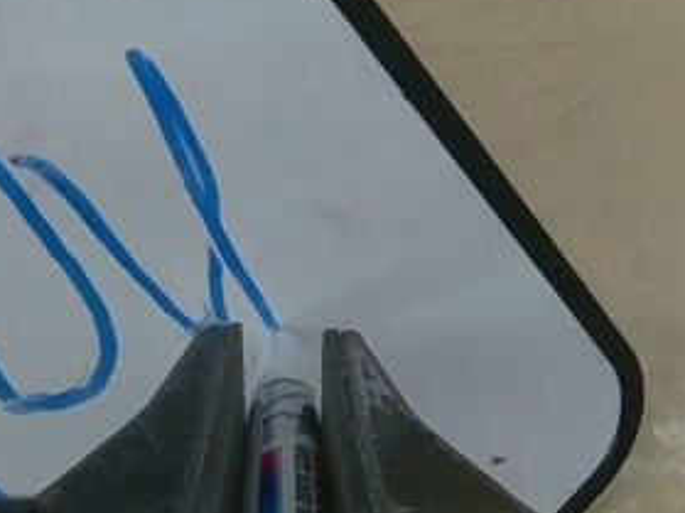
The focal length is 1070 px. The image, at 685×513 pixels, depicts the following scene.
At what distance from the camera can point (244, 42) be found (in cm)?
14.7

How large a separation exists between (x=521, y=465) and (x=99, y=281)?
97 millimetres

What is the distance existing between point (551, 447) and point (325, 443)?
0.359ft

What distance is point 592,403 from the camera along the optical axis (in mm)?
212

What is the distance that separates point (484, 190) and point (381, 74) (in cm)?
3.0

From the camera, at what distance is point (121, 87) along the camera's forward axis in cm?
14.2

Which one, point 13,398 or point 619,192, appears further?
point 619,192

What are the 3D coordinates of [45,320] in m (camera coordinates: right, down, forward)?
(-0.043, 0.009, 0.153)

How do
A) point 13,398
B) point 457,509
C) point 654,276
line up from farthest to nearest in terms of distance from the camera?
point 654,276, point 13,398, point 457,509

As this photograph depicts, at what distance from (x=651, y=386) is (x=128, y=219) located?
0.478 feet

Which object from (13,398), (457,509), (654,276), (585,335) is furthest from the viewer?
(654,276)

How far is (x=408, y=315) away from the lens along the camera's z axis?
181 mm

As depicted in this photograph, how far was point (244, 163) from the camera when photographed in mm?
155

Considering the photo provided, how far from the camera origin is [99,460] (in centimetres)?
9.6

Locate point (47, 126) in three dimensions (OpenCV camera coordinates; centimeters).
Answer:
(-3.9, -1.7, 14.0)

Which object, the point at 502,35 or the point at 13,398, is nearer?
the point at 13,398

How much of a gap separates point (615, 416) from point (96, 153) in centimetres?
12.2

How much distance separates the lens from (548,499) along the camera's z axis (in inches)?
8.60

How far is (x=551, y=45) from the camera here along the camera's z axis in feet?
0.875

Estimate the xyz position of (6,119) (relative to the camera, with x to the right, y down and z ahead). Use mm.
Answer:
(-44, -18, 137)

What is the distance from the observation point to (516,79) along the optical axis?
0.267 metres

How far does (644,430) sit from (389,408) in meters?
0.152

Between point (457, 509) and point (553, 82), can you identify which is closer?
point (457, 509)
